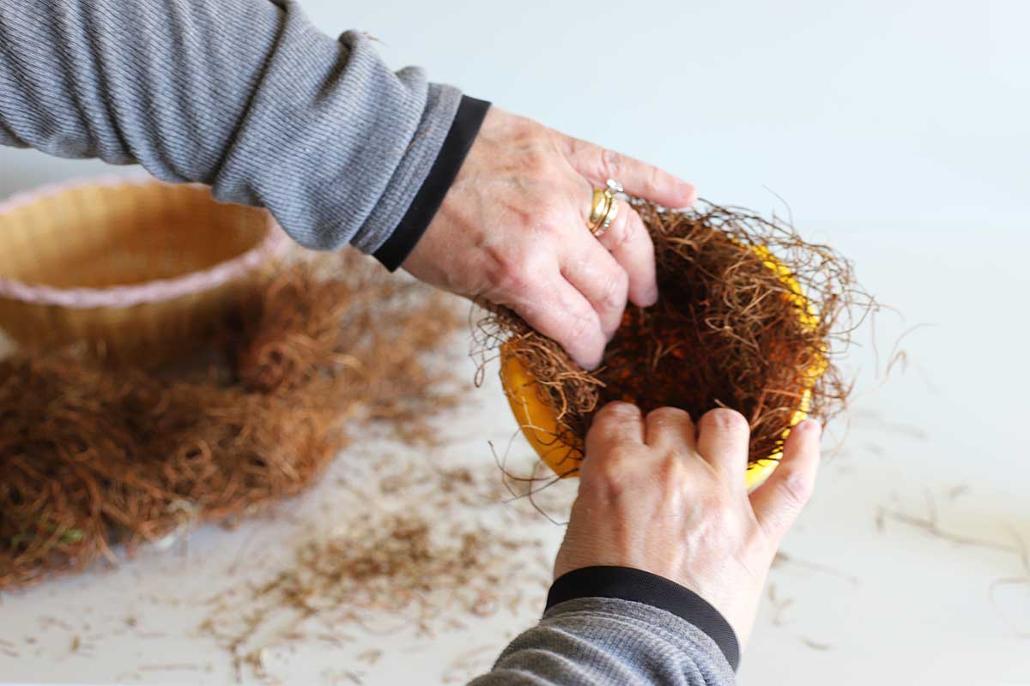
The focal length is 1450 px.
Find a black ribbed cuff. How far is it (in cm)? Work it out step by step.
Location: (648, 596)
Edges: (561, 575), (732, 628)
Span in pixels = sqrt((732 - 561)^2 + (628 - 575)^2) = 179 px
True span: about 7.0 cm
Distance from the camera = focal length * true span / span in pixels = 1450 * 7.0 / 179 = 56.7 cm
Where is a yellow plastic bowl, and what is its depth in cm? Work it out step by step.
Location: (568, 455)
Edges: (519, 424), (825, 360)
Span in pixels = sqrt((825 - 519)^2 + (424 - 360)^2) = 313 px
True span: about 13.9 cm
Distance from the camera = focal length * true span / span in pixels = 1450 * 13.9 / 313 = 64.4 cm
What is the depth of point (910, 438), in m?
0.830
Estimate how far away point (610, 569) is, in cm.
56.9
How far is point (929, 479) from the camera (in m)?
0.806
